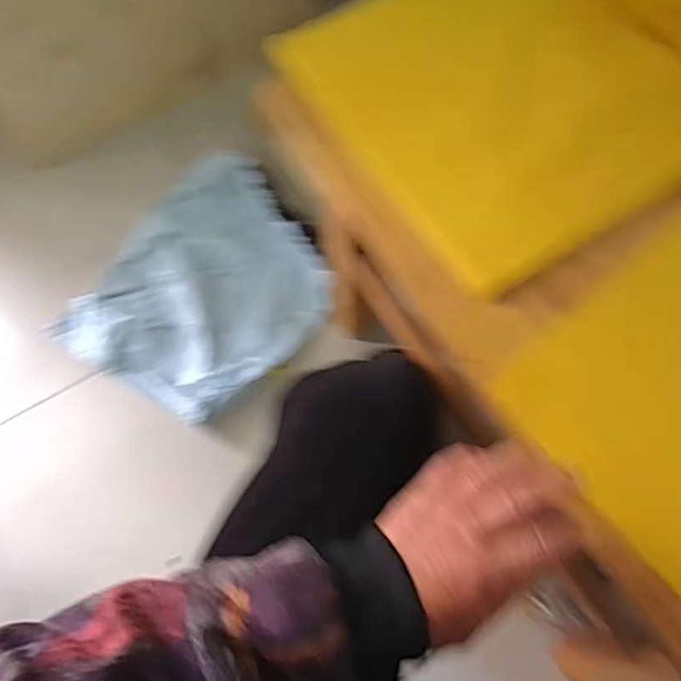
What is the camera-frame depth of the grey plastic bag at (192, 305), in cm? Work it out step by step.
Opposite edges: (80, 363), (268, 176)
Real span across the line of sight ≈ 42.0 cm
Span in the image = √((268 − 80)² + (363 − 176)²) = 265 px
Focal length ≈ 610 px
Depth = focal length × real span ÷ span in the image = 610 × 42.0 ÷ 265 = 96.7 cm
